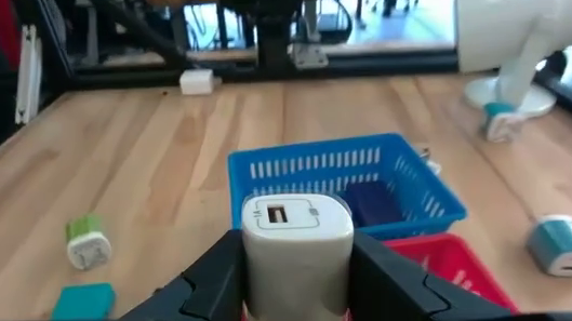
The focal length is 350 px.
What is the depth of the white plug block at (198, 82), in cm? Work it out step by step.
True size ≈ 5.2 cm
Edge pixels: (180, 82), (213, 82)
Apparent size = 213 − 180 = 33 px
Depth = focal length × true size ÷ apparent size = 350 × 5.2 ÷ 33 = 55.2 cm
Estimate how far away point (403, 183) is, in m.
0.30
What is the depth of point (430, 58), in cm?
55.9
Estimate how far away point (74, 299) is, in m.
0.24
